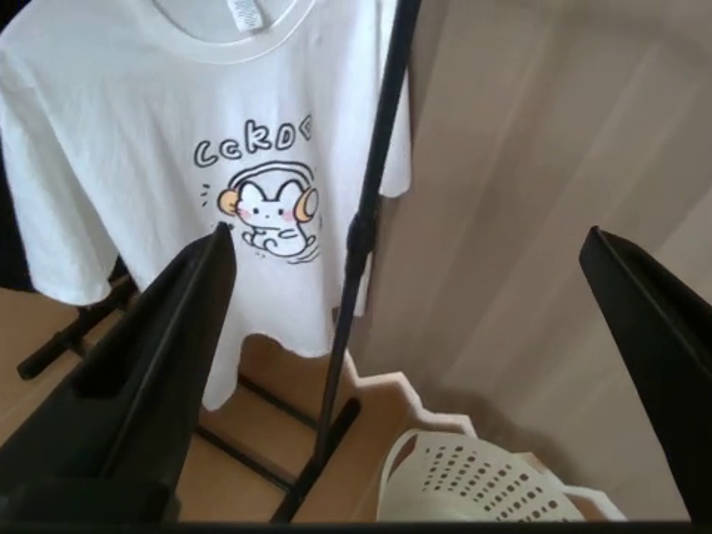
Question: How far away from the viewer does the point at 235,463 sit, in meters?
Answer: 1.151 m

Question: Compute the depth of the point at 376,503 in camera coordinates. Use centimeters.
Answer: 112.6 cm

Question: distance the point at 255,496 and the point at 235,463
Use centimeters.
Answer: 9.4 cm

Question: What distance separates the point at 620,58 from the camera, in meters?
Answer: 0.525 m

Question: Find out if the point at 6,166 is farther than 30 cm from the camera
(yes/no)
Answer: Yes

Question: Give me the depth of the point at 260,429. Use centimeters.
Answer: 122.4 cm

